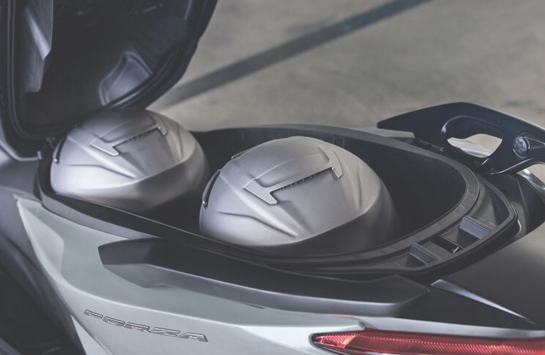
1. How much jaw opening does the black plastic trim located at (x=254, y=279) require, in m? Answer in a sentence.
The breadth of the black plastic trim located at (x=254, y=279) is about 0.05 meters.
2. depth from camera for the black plastic trim located at (x=254, y=279)
(in m) Answer in a sentence.
The distance from the camera to the black plastic trim located at (x=254, y=279) is 1.18 meters.
3. How long is the black plastic trim located at (x=254, y=279) physically, in m? Answer in a sentence.
The estimated length of the black plastic trim located at (x=254, y=279) is 0.41 meters.
4. Quick one: depth of the matte silver helmet located at (x=296, y=197), in m? Answer in a sentence.
Along the camera's viewing axis, the matte silver helmet located at (x=296, y=197) is 1.32 meters out.
